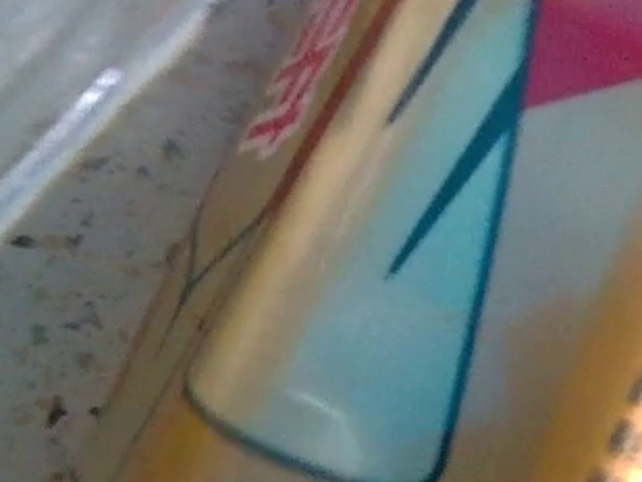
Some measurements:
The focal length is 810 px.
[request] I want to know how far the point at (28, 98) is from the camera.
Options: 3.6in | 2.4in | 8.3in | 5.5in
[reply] 3.6in
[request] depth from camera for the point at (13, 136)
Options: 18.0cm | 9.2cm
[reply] 9.2cm
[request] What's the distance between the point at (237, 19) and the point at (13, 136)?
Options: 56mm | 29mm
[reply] 29mm
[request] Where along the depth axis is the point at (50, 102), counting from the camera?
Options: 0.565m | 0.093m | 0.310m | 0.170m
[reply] 0.093m
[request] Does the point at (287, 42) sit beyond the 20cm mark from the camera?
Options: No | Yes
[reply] No
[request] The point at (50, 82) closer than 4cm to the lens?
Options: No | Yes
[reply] No
